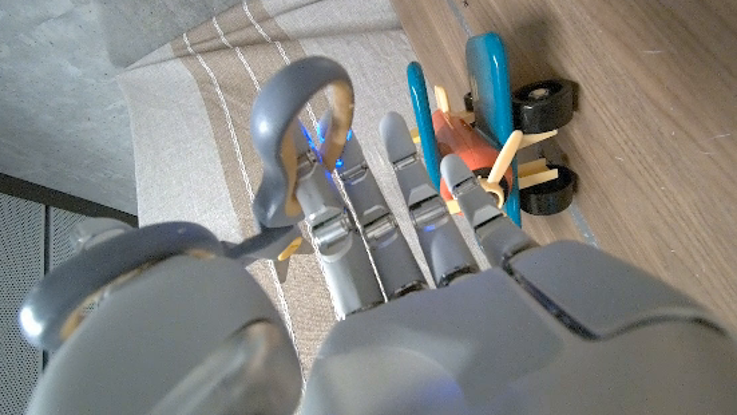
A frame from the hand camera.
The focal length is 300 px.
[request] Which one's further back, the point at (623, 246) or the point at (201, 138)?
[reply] the point at (201, 138)
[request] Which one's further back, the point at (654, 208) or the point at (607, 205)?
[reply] the point at (607, 205)
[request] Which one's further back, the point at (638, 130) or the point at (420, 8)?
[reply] the point at (420, 8)
